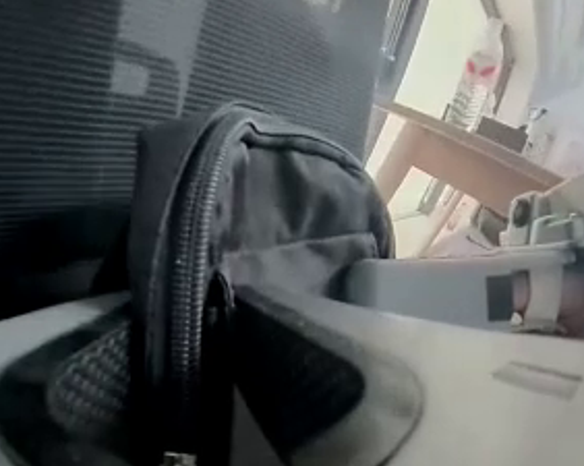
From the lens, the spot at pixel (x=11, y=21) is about 76 mm away.
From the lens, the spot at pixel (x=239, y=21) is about 164 mm away.
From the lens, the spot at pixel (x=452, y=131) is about 520 mm away.
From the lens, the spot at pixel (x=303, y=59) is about 217 mm away.
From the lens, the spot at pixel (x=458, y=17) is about 1581 mm away.
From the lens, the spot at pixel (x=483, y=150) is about 515 mm away.
